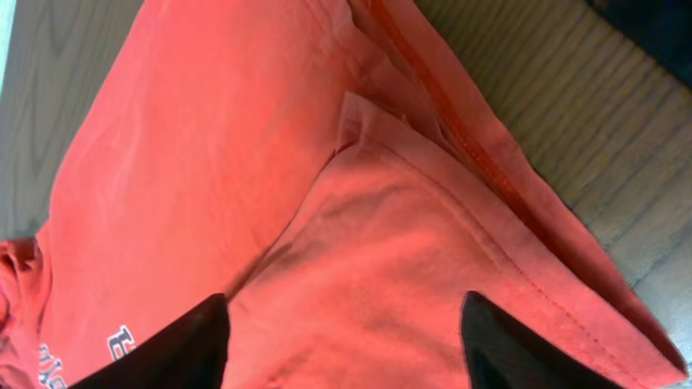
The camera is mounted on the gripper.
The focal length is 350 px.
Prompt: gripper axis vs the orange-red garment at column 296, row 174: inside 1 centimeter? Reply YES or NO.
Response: NO

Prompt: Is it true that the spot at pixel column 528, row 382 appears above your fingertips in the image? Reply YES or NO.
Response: NO.

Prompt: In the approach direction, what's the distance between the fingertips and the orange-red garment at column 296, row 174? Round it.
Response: I'd say 0.11 meters.

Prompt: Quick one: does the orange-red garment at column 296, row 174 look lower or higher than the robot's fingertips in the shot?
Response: The orange-red garment at column 296, row 174 is higher in the shot.

